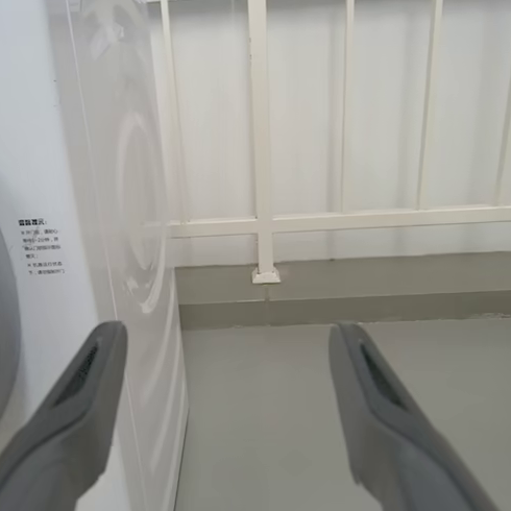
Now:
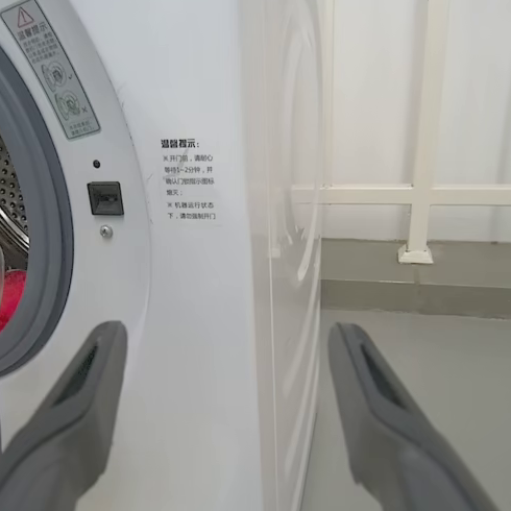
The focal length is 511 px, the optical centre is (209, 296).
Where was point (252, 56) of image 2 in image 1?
[79, 159]
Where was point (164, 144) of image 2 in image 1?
[20, 223]
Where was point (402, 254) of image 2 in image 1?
[254, 276]
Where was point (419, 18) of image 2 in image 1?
[249, 76]
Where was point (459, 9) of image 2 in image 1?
[280, 69]
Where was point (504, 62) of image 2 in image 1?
[320, 111]
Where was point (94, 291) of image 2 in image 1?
out of view
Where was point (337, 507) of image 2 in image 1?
[208, 496]
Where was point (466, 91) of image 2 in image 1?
[293, 135]
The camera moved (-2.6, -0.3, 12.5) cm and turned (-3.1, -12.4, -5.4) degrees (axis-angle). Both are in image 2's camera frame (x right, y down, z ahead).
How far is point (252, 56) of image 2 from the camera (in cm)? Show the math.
Match in image 1: (79, 159)
Lens distortion: small
Corrected for the turn = (79, 159) rotated by (3.1, 12.4, 5.4) degrees = (205, 127)
Shift in y = 127 - 56 = 71 px
Pixels from centre = 127 - 296 = -169 px
Depth = (focal length × move down - pixels from centre × move ahead) / shift = (511 × (-0.3) - (-169) × 12.5) / 71 = (-153.3 - (-2112.5)) / 71 = 1959.2 / 71 = 27.6 cm
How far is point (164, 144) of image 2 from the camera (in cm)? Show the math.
Match in image 1: (20, 223)
Lens distortion: small
Corrected for the turn = (20, 223) rotated by (3.1, 12.4, 5.4) degrees = (145, 187)
Shift in y = 187 - 144 = 43 px
Pixels from centre = 187 - 296 = -109 px
Depth = (focal length × move down - pixels from centre × move ahead) / shift = (511 × (-0.3) - (-109) × 12.5) / 43 = (-153.3 - (-1362.5)) / 43 = 1209.2 / 43 = 28.1 cm
